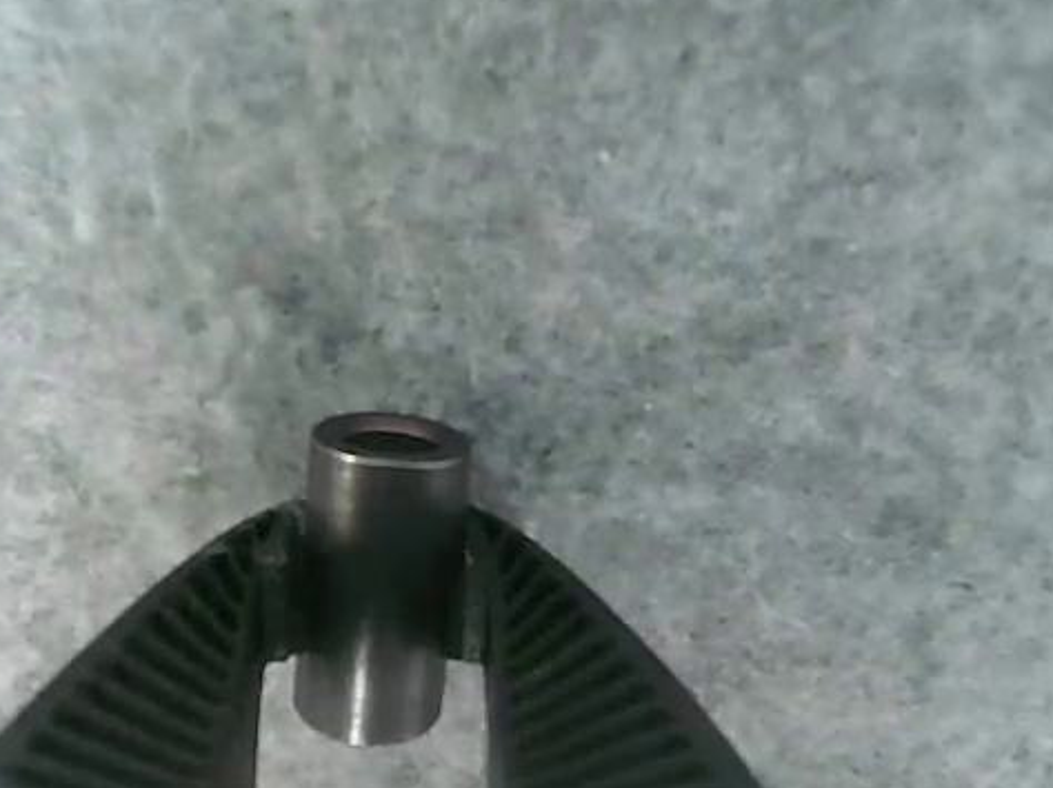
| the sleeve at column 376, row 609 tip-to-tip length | 4 centimetres. |
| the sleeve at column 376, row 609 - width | 2 centimetres. |
